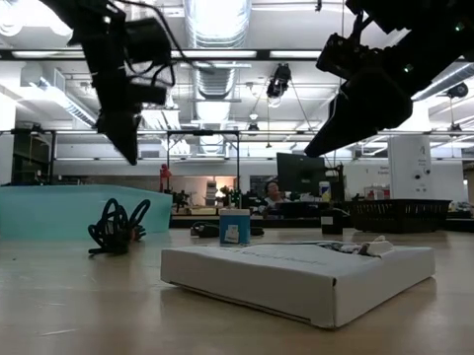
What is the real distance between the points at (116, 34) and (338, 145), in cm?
37.0
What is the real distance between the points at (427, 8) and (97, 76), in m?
0.44
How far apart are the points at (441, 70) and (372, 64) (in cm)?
7.4
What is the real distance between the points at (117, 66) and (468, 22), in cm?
44.0
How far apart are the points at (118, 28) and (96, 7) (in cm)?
4.7
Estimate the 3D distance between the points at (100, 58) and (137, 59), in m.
0.06
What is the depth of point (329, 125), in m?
0.36
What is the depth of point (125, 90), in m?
0.51
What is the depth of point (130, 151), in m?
0.54
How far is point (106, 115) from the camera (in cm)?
45.5
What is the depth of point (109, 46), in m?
0.49
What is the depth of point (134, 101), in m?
0.51
